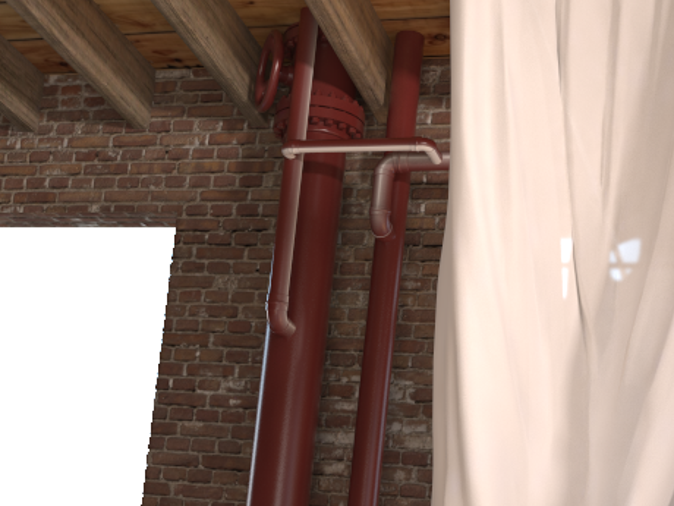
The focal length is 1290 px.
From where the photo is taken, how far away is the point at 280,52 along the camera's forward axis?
5440mm

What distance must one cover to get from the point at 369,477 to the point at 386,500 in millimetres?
246

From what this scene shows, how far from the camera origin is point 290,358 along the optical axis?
5198 millimetres

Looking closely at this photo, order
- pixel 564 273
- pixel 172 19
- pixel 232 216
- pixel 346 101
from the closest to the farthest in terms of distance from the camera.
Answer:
pixel 564 273 → pixel 172 19 → pixel 346 101 → pixel 232 216

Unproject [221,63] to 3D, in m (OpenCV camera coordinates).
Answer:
(-0.47, -0.76, 5.41)

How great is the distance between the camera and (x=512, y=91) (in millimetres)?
1719

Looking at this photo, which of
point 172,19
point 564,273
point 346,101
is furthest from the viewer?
point 346,101

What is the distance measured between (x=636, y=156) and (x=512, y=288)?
0.79 feet

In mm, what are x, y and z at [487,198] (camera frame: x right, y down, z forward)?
(190, -67, 1670)

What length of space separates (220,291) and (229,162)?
60 centimetres

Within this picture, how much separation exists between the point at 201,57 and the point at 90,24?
1.83 feet

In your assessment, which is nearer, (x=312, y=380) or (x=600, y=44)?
(x=600, y=44)

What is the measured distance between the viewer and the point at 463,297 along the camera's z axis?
5.32ft

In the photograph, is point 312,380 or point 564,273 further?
point 312,380

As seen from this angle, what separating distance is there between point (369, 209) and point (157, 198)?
1.21 metres

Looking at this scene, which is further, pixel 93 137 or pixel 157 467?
pixel 93 137

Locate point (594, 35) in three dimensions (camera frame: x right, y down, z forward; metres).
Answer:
(0.33, -0.28, 1.75)

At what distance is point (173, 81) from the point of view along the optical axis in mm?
6107

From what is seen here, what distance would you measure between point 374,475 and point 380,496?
9.4 inches

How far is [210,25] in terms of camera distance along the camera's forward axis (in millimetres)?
5304

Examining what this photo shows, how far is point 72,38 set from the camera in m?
5.43

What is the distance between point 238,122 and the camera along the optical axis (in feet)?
19.5

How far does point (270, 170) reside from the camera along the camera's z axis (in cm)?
582
